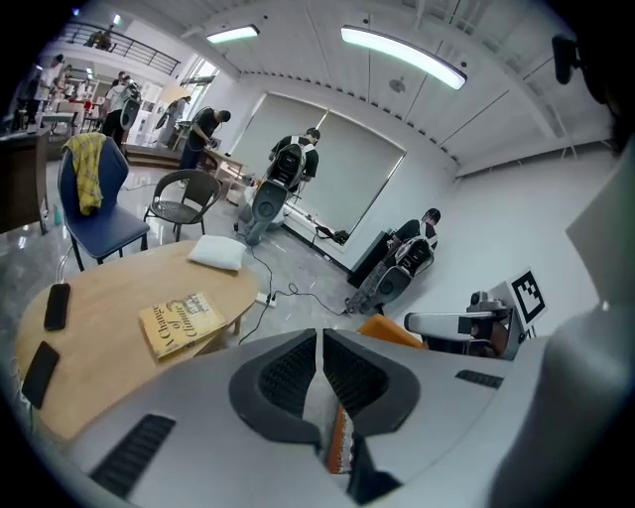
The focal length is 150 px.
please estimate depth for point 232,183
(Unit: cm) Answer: about 256.4 centimetres
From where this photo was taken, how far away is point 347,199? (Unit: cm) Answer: about 267.9 centimetres
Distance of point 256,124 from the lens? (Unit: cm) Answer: about 268.9 centimetres
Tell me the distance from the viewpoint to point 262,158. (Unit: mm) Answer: about 2827 millimetres
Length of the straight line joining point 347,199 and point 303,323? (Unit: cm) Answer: about 229.7 centimetres
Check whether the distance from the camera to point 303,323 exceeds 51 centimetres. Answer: yes
